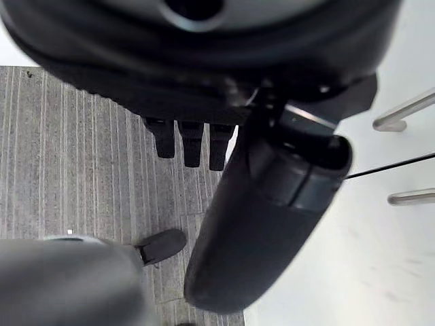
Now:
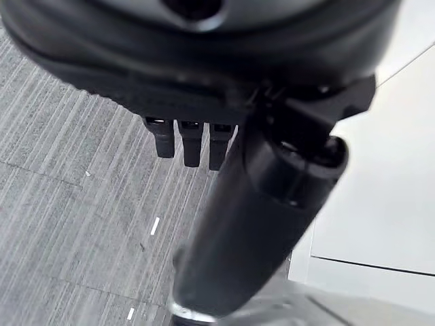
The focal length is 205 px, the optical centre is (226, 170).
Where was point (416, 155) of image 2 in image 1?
hidden
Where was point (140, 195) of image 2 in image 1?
[36, 215]
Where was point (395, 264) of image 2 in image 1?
hidden
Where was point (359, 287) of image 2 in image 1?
hidden
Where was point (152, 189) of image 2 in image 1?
[48, 202]
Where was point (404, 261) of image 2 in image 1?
hidden
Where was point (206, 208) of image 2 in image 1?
on the gripper
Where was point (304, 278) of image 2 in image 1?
hidden
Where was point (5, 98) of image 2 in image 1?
out of view
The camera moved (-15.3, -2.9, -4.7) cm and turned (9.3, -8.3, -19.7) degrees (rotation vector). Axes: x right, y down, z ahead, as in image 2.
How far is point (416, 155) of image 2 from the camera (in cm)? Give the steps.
In image 1: hidden, so can't triangulate
Depth by eye ≈ 34.5 cm
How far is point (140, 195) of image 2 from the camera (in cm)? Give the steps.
In image 1: (36, 215)
Lens distortion: small
Without the rotation = (36, 215) rotated by (-9.3, 8.3, 19.7) degrees = (73, 186)
Parallax in x = 73 - 140 = -67 px
Pixels from centre = 73 - 226 = -153 px
Depth = (focal length · move right - pixels from centre · move ahead) / parallax = (205 · (-15.3) - (-153) · (-4.7)) / (-67) = (-3136.5 - 719.1) / (-67) = -3855.6 / (-67) = 57.5 cm
